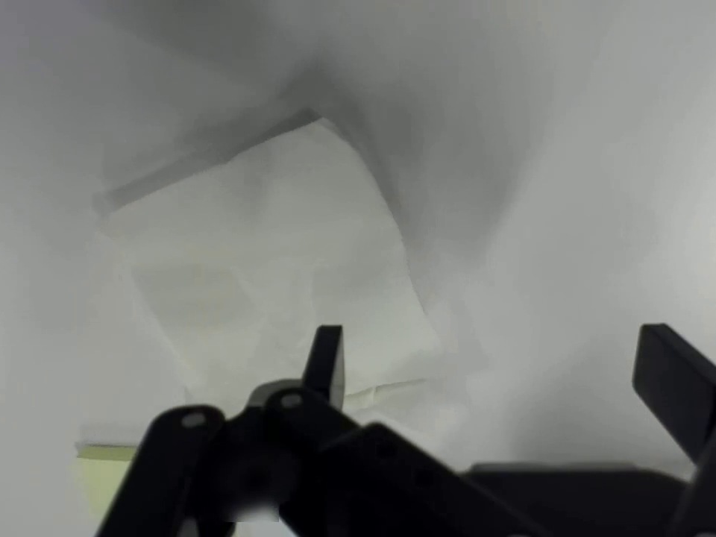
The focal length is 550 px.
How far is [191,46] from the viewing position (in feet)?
0.714

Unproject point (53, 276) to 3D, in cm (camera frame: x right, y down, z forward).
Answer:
(-14.7, 0.4, 27.4)

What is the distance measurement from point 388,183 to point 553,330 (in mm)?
98

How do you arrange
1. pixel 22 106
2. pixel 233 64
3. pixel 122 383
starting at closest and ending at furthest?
pixel 233 64
pixel 22 106
pixel 122 383

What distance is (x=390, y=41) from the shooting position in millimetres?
205

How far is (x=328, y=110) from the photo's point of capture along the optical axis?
21.9 cm

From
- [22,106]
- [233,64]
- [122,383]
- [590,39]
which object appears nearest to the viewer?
[590,39]

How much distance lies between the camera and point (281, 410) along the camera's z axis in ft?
0.370

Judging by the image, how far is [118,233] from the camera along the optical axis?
0.258m

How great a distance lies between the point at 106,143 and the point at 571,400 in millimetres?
237

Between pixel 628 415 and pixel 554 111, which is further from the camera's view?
pixel 628 415

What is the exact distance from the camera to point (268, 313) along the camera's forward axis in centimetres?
26.2

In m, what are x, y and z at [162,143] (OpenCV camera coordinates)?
(-0.082, -0.053, 0.236)

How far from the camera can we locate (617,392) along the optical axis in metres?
0.246

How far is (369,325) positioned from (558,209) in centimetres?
9.8

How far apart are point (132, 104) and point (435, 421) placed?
197 millimetres

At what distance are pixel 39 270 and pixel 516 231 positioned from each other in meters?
0.225

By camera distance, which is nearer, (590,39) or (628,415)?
(590,39)

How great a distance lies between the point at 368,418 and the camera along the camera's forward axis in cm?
27.4

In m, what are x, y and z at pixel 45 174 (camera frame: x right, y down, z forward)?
(-0.137, -0.041, 0.251)

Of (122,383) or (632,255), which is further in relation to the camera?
(122,383)

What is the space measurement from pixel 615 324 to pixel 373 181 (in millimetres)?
123

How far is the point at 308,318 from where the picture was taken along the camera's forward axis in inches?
10.19
